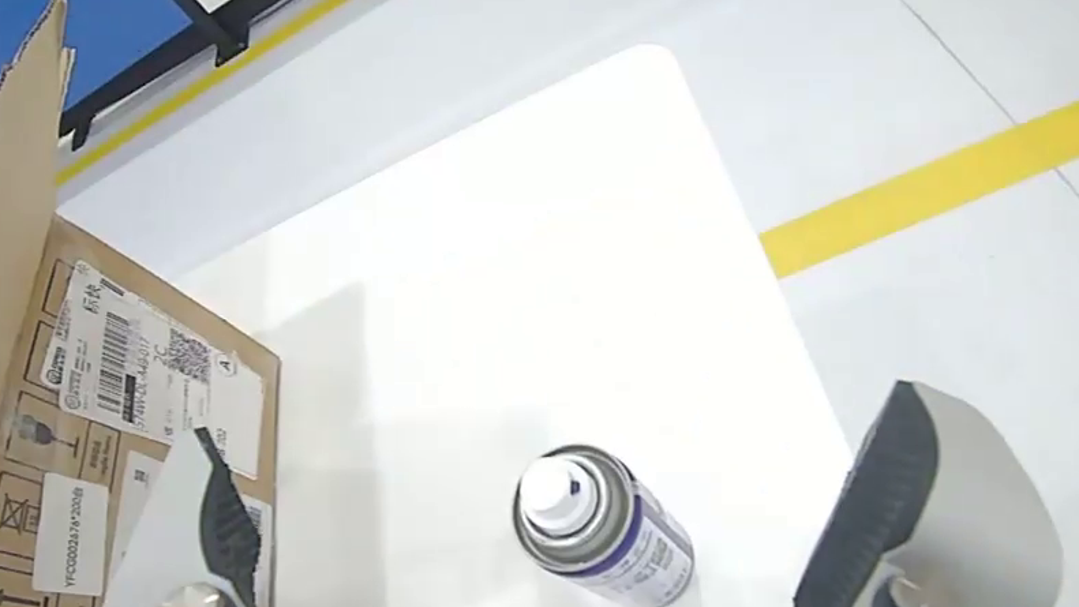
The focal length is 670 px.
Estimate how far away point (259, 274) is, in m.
0.482
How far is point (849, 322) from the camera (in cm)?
102.2
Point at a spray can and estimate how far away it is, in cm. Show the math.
Position in the image: (587, 520)
Edges: (560, 574), (645, 489)
Apparent size = √((645 − 560)² + (574 − 489)²) = 120 px
Physical size ≈ 3.8 cm
Depth = focal length × physical size ÷ apparent size = 670 × 3.8 ÷ 120 = 21.2 cm
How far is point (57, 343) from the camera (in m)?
0.292
